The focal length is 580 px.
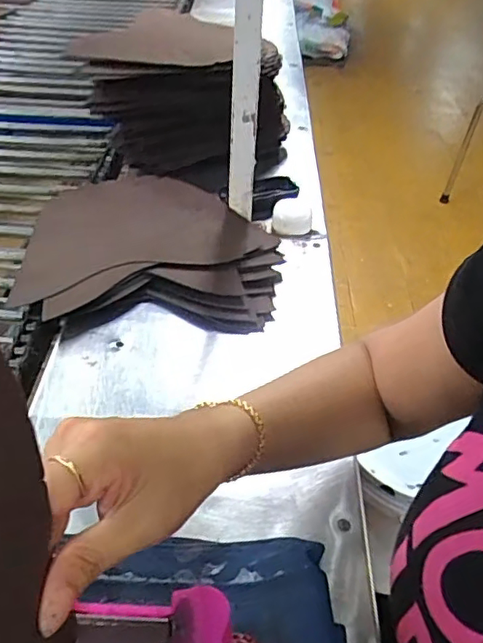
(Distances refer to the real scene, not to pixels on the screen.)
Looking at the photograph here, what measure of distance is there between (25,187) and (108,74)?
0.214m

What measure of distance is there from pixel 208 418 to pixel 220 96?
64.0 centimetres

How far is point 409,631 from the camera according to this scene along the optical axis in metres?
0.267

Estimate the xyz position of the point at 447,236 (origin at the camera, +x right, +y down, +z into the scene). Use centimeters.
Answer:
(76.0, -31.4, 215.9)

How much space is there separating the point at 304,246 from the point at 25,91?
0.743 metres

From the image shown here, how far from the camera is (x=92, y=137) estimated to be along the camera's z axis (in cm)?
102.3

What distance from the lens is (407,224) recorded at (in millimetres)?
2151

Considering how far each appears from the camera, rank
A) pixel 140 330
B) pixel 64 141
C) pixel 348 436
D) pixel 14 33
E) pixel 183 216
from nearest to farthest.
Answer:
pixel 348 436 → pixel 140 330 → pixel 183 216 → pixel 64 141 → pixel 14 33

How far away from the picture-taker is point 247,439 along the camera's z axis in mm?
314

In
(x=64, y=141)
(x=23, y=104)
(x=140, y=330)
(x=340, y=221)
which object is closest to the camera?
(x=140, y=330)

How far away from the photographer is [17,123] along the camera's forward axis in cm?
105.5

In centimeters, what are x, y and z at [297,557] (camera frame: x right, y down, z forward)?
(4.0, 16.9, 41.8)

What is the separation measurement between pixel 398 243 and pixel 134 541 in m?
1.960

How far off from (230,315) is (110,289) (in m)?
0.135

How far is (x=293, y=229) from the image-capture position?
0.771m

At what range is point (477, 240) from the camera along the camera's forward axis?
2.183 m

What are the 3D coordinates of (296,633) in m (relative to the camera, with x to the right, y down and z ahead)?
(0.037, 0.209, 0.390)

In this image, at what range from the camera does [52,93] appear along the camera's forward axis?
115.8cm

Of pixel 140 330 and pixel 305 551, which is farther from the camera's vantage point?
pixel 140 330

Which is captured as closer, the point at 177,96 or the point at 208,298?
the point at 208,298

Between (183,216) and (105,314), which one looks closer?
(105,314)

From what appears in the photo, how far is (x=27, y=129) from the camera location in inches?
40.58

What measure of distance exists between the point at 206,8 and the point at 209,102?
1021mm
